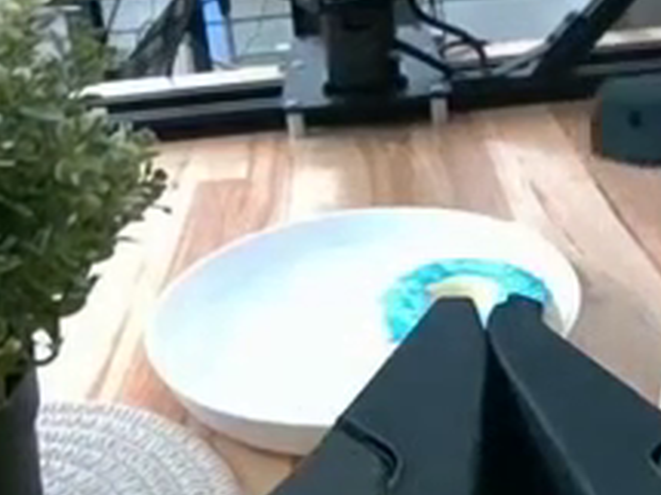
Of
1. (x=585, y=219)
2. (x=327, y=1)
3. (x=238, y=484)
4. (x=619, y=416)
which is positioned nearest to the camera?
(x=619, y=416)

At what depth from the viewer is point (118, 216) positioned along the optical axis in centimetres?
28.9

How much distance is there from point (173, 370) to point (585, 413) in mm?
362

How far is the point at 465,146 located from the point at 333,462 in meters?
0.628

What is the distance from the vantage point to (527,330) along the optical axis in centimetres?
9.7

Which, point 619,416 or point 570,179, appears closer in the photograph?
point 619,416

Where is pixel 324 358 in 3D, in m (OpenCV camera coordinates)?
(-0.002, 0.049, 0.451)

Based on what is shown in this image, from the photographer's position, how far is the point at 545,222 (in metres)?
0.560

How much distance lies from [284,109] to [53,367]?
33.9cm

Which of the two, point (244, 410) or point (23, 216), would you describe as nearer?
point (23, 216)

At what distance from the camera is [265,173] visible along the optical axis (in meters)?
0.686

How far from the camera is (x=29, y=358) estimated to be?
286 mm

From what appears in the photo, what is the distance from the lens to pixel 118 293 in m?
0.544

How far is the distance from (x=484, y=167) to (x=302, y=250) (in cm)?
16.9

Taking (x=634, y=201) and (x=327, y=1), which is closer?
(x=634, y=201)

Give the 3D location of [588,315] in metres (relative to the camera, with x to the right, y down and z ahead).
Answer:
(0.122, 0.031, 0.464)

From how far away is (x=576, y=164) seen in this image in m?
0.632

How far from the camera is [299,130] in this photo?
2.480 ft

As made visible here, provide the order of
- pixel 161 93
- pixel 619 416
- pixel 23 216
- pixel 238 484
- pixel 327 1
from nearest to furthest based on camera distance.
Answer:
pixel 619 416 < pixel 23 216 < pixel 238 484 < pixel 327 1 < pixel 161 93

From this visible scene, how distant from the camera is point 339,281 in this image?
1.688ft

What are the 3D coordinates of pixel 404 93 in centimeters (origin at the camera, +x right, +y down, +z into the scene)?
(5.7, -11.8, 75.2)

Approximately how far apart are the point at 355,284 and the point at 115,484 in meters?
0.169

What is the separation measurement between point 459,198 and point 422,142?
10.5cm
